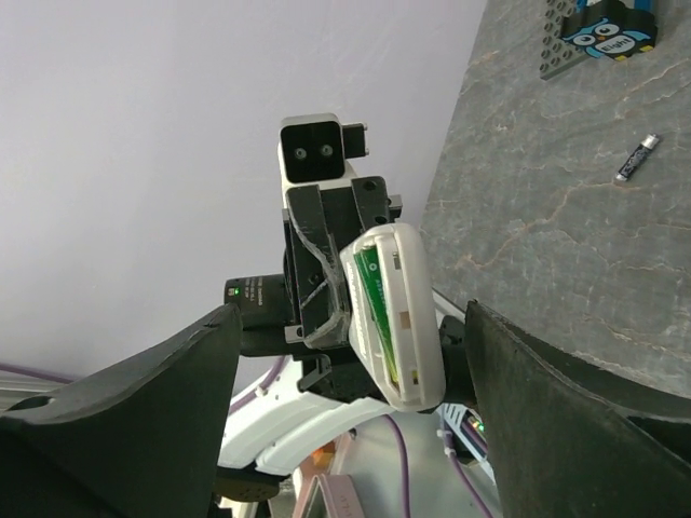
**Question:** Depth order question: does the green battery at (371, 299) come after pixel (28, 377) going away from the camera?
**Answer:** no

**Question:** Seen from the camera, which is farther off, pixel (86, 489) or pixel (40, 125)?
**Answer:** pixel (40, 125)

**Question:** So how far away from us is pixel (214, 395) in this picture? Measure in cm. No need to be exact. Digits only.
**Answer:** 12

**Question:** Please determine whether pixel (581, 335) is closer to the camera than pixel (153, 165).
**Answer:** yes

**Question:** Give me the range from the camera to pixel (215, 174). Measure in cm. No need to be exact. Digits only.
**Answer:** 67

**Question:** From pixel (153, 165), how far is the green battery at (371, 299)? Measure in cm. No need to be exact. Digits only.
**Answer:** 59

